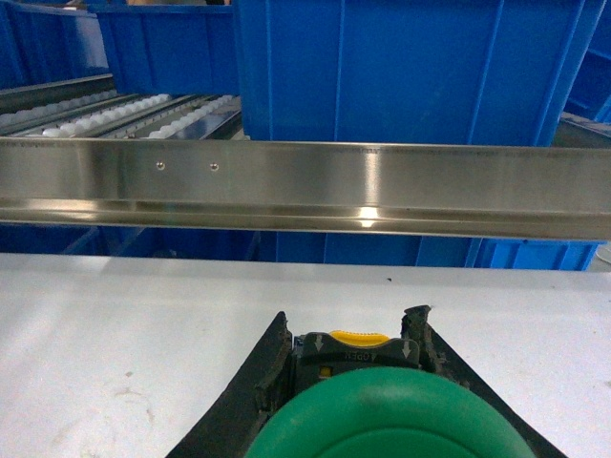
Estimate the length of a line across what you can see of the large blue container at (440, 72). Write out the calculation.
True size ~ 31.0 cm
Opposite edges: (241, 72), (576, 72)
Apparent size = 576 - 241 = 335 px
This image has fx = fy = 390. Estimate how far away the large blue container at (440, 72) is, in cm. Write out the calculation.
Depth = focal length * true size / apparent size = 390 * 31.0 / 335 = 36.1 cm
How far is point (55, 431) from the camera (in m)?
0.33
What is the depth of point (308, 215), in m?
0.41
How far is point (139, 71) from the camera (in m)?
0.83
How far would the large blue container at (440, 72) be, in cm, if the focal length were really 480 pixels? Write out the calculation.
Depth = focal length * true size / apparent size = 480 * 31.0 / 335 = 44.4 cm
